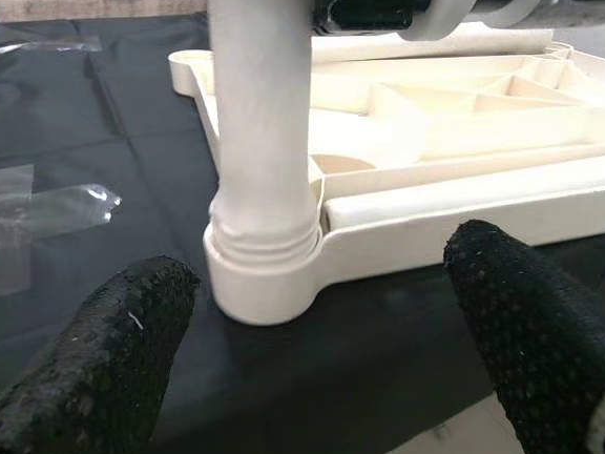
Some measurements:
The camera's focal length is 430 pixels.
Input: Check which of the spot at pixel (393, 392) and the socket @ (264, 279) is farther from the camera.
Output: the spot at pixel (393, 392)
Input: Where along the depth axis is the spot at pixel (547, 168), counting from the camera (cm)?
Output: 25.5 cm
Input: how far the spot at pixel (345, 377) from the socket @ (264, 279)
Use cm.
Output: 5.9 cm
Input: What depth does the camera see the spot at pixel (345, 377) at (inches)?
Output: 7.8 in
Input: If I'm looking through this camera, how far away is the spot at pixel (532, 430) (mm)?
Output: 70 mm
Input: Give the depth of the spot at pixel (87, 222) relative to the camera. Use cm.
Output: 26.2 cm
